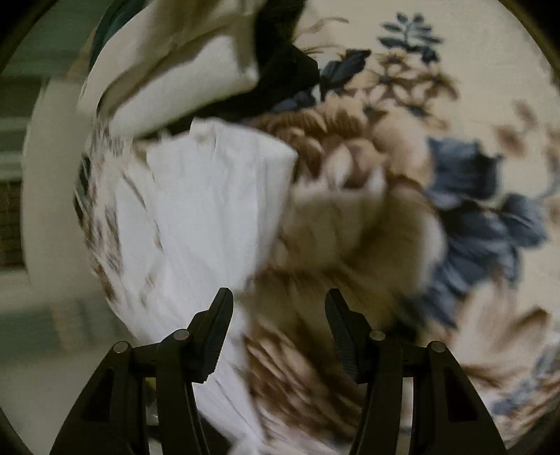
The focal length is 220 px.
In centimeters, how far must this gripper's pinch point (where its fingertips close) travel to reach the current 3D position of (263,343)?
8.2

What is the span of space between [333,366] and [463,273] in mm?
124

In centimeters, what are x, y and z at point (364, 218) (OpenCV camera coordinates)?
(5.3, -1.5, 13.2)

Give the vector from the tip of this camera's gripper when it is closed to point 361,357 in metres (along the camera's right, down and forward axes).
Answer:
(0.028, 0.006, -0.063)

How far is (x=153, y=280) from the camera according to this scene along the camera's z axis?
0.28 meters

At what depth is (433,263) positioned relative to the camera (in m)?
0.11

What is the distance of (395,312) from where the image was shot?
0.415ft

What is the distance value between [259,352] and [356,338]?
0.14m

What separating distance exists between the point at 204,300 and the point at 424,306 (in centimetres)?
21.2

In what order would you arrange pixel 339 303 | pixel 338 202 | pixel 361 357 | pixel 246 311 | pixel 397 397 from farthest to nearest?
pixel 246 311, pixel 338 202, pixel 339 303, pixel 361 357, pixel 397 397

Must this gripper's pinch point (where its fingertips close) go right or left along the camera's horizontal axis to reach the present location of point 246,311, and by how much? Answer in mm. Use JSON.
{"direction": "left", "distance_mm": 35}

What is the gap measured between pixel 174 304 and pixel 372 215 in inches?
10.48

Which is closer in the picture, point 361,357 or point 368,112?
point 361,357

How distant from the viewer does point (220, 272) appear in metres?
0.20

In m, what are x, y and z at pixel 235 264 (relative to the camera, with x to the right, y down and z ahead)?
(-0.042, 0.020, 0.191)

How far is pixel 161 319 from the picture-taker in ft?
0.94

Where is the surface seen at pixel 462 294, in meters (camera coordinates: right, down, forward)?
(0.115, 0.033, 0.099)

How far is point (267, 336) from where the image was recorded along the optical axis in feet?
0.60

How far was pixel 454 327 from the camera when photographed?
10.1 cm

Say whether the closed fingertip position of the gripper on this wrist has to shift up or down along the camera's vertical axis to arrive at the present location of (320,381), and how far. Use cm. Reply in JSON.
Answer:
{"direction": "down", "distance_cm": 8.8}

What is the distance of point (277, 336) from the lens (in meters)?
0.18

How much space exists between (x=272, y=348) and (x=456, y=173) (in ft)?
0.66

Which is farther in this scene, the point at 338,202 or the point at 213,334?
the point at 338,202

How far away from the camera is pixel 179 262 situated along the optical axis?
0.24m

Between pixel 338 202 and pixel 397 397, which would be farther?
pixel 338 202

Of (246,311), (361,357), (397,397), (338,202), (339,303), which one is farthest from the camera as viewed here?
(246,311)

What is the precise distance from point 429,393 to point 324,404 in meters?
0.15
